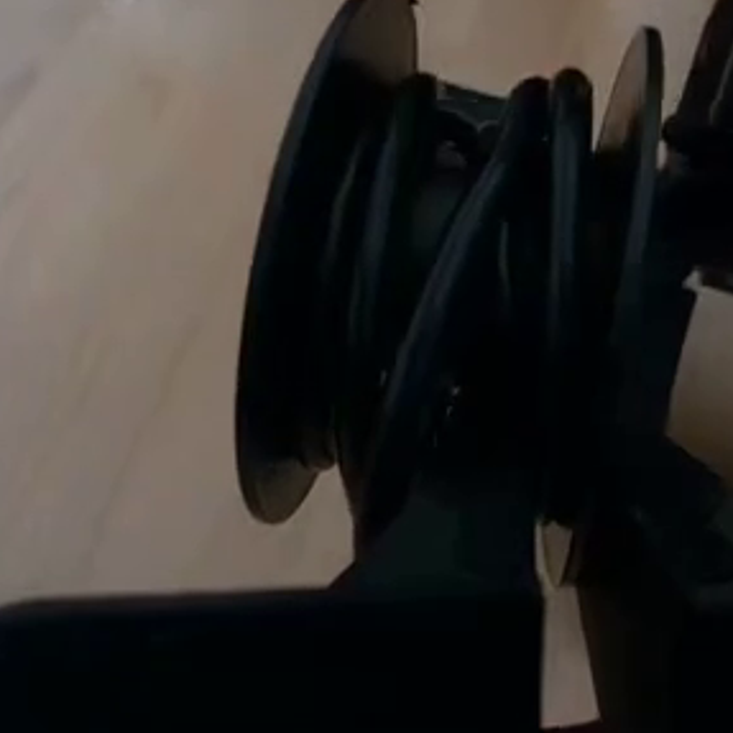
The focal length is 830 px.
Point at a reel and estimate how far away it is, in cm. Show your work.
Pixel: (453, 238)
Endpoints: (260, 240), (640, 315)
Size in the image = √((640 − 260)² + (315 − 240)²) = 387 px
Actual size ≈ 4.2 cm
Depth = focal length × actual size / size in the image = 830 × 4.2 / 387 = 9.0 cm
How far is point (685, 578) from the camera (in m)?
0.061
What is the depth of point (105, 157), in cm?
24.8
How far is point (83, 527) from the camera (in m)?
0.176
